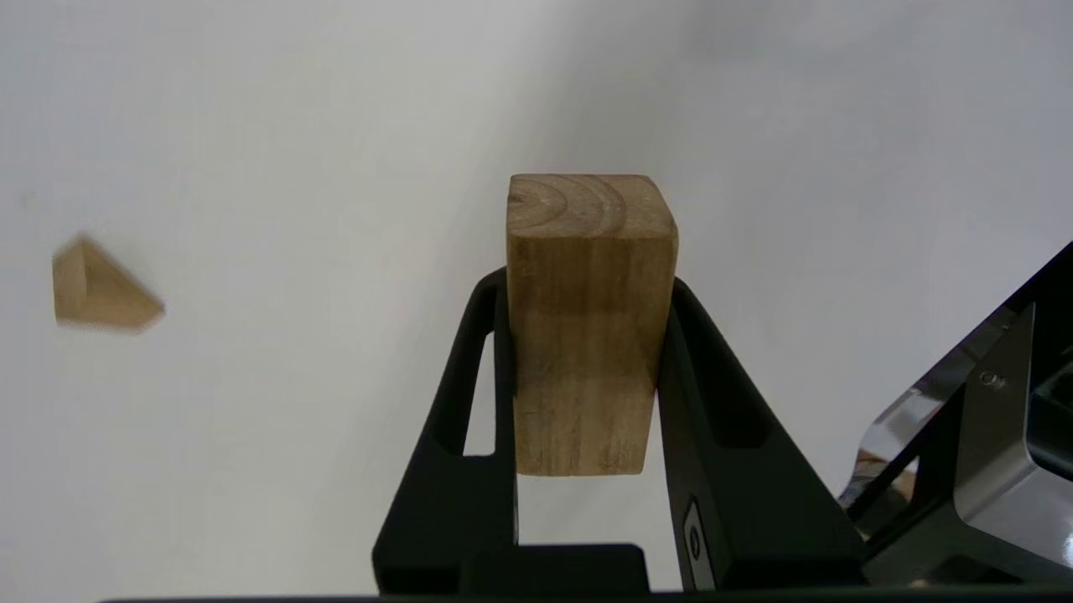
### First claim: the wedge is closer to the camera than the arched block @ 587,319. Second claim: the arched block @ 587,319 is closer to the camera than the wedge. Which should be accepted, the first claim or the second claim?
The second claim

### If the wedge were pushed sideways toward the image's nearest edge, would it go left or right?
Left

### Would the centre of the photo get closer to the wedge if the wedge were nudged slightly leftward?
No

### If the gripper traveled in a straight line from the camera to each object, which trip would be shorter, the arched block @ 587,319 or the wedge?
The arched block

